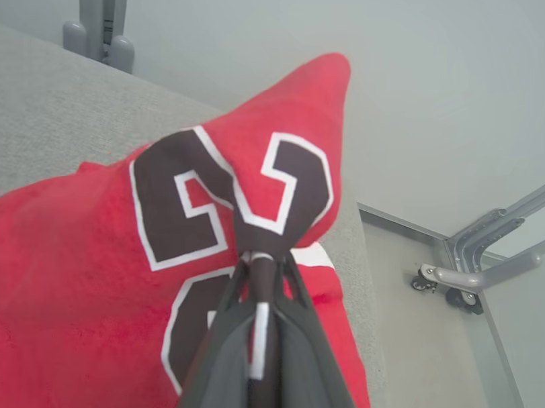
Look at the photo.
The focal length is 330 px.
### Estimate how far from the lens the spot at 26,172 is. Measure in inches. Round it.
9 inches

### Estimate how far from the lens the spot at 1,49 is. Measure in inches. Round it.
11 inches

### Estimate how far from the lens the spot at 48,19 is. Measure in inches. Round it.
21 inches

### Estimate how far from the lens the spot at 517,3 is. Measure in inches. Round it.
20 inches

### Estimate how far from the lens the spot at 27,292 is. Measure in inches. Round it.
5 inches

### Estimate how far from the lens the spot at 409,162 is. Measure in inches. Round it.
29 inches

